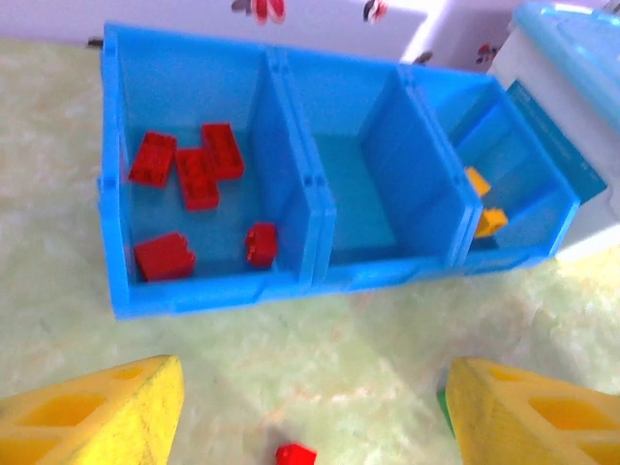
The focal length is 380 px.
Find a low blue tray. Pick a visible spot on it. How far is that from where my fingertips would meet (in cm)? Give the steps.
Where the fingertips would meet: at (314, 351), depth ≈ 9.5 cm
Low blue tray: at (208, 295), depth ≈ 29.6 cm
Ahead = object depth - fingertip depth = 29.6 - 9.5 = 20.1 cm
Right of the fingertips ≈ -8.0 cm
Down from the fingertips ≈ 2.0 cm
Total distance = √(ahead² + right² + down²) = √(20.1² + (-8.0)² + 2.0²) = 21.7 cm
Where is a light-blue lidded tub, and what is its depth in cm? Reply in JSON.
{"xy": [572, 58], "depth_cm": 42.8}
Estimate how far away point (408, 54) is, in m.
0.62
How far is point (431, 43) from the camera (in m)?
0.61
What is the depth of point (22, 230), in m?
0.33
